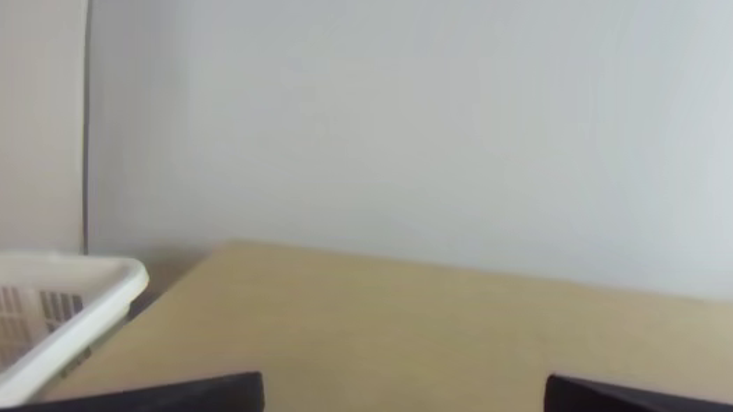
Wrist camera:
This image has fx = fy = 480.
The point at (17,189) sits deeper in the scene than the point at (532,247), by 17 cm.
The estimated depth of the point at (247,194) from the camera is 70 cm.
Relative to the camera, the point at (261,34) sits at a depth of 64 cm.
The point at (212,140) lies at a distance from the point at (532,247) of about 49 cm.
The distance from the camera to the point at (379,69) is 62 cm.
Relative to the camera, the point at (372,59) sits at a depth of 62 cm.
Measured point to point, the point at (247,194) and the point at (379,69) are 26 cm apart.
Judging by eye, the point at (212,140) is 69 cm from the camera.
